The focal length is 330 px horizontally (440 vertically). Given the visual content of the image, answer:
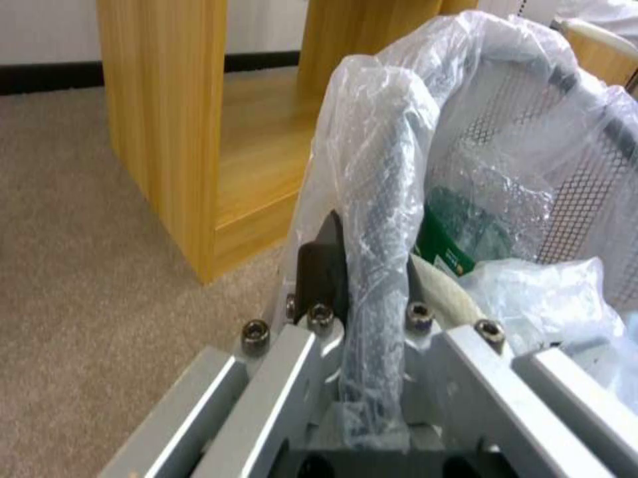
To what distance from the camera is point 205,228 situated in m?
0.51

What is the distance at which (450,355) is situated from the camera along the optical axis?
0.08m

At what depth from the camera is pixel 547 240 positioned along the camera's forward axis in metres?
0.20

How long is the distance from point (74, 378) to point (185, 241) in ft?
0.72

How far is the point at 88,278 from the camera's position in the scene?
0.52 metres

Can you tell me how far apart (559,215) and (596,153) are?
3.2 centimetres

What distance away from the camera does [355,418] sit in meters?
0.09

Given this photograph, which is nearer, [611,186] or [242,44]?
[611,186]

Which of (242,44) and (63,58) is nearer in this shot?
(63,58)

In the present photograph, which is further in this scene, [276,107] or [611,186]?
[276,107]

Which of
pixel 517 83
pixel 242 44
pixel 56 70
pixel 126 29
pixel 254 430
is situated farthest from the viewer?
pixel 242 44

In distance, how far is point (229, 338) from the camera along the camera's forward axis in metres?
0.52

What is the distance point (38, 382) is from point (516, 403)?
53.4cm

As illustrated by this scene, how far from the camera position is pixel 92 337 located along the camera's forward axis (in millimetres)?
460

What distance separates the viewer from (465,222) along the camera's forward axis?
0.648 ft

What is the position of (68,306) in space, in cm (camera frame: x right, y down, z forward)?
(-37.3, 7.3, 47.9)

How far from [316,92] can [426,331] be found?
98.6 centimetres

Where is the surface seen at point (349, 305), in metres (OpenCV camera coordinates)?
(0.010, 0.015, 0.102)

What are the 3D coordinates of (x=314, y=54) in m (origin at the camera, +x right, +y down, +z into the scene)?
(-0.013, -0.434, 1.000)

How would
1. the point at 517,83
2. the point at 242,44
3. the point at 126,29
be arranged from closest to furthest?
the point at 517,83, the point at 126,29, the point at 242,44

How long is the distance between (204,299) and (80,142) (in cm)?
44.8

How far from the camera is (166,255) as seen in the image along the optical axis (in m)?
0.58

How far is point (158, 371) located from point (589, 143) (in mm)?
498
